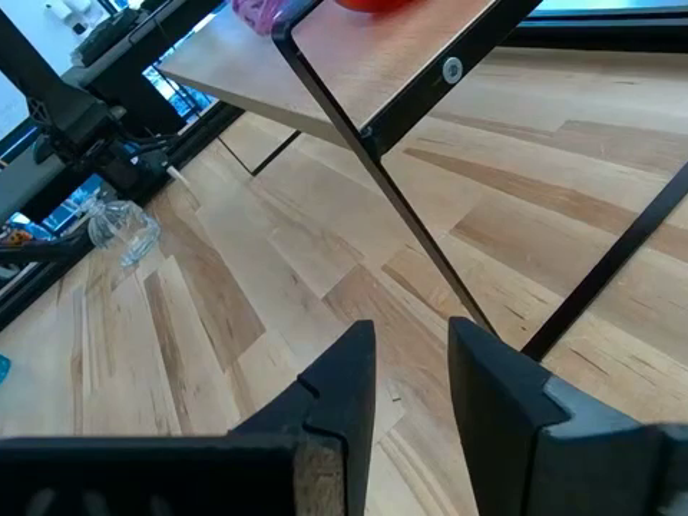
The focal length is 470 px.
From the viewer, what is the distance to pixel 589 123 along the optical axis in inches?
11.48

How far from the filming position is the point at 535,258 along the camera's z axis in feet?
0.82

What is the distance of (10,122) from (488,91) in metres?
3.31

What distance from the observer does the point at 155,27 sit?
1006mm

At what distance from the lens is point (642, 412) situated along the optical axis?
17.7cm

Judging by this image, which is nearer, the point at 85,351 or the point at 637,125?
the point at 637,125

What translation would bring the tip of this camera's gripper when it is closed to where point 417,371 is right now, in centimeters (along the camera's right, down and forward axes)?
(2.4, 4.2, 13.9)

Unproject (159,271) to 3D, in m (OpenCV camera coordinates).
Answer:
(-0.201, 0.015, 0.519)

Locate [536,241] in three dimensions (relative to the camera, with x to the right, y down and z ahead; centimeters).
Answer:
(10.9, -0.9, 25.8)

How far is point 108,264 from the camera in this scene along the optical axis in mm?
621

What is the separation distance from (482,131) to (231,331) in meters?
0.25

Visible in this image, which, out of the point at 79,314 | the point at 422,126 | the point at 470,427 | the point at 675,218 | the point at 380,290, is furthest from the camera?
the point at 79,314

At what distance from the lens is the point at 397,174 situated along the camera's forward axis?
1.240ft

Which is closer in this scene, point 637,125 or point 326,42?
point 326,42

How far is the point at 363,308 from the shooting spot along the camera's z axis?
0.30 metres

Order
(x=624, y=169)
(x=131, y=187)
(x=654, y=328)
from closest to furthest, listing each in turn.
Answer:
(x=654, y=328)
(x=624, y=169)
(x=131, y=187)

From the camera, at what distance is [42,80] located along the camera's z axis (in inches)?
22.60

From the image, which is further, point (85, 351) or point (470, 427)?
point (85, 351)

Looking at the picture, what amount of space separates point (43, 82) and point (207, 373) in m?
0.46

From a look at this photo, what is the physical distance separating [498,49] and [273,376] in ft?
1.14

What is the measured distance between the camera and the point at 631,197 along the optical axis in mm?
241

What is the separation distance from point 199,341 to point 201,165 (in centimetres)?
35.8

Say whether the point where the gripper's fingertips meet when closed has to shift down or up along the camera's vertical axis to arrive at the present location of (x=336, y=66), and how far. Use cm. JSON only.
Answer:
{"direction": "up", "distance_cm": 9.1}

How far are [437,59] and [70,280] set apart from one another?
0.67m

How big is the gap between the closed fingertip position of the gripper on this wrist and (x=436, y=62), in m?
0.08

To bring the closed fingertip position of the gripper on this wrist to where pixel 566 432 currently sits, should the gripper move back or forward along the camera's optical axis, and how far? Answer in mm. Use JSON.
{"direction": "back", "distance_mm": 52}

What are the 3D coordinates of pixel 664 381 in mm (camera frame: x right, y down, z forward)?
(128, 50, 179)
